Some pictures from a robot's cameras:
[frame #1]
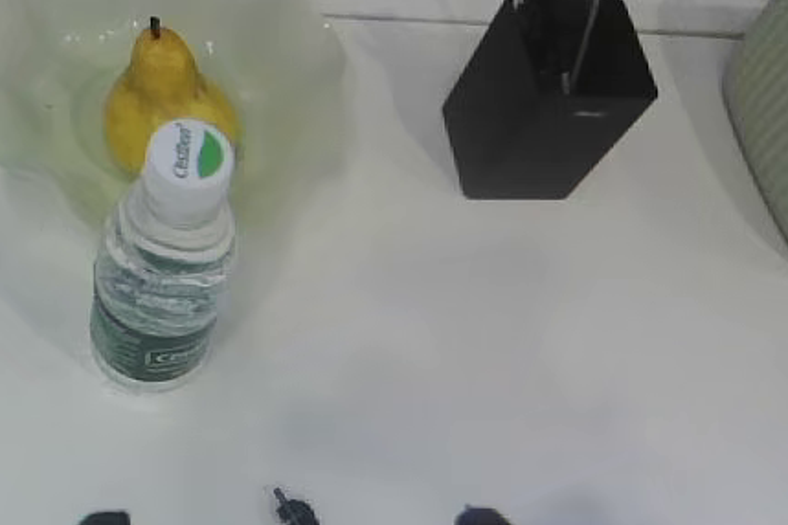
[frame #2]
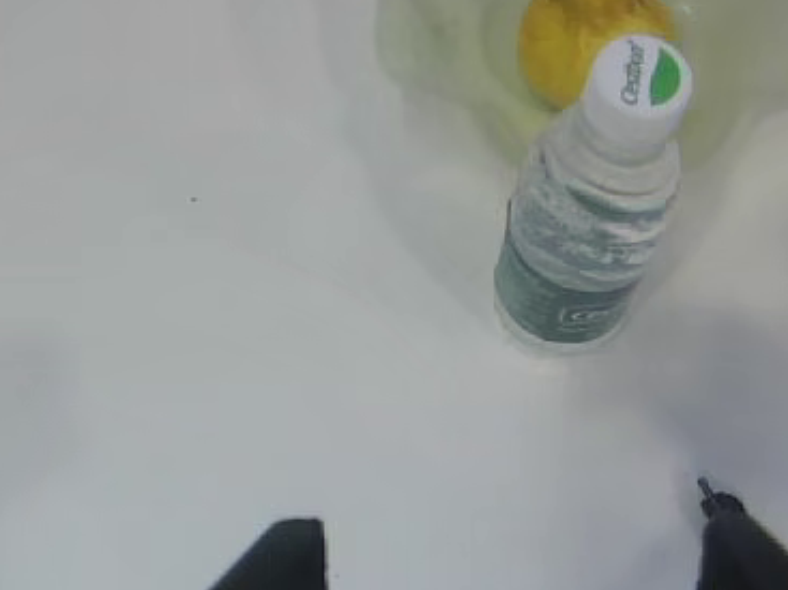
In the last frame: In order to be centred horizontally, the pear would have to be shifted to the left.
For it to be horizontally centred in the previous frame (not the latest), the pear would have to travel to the right.
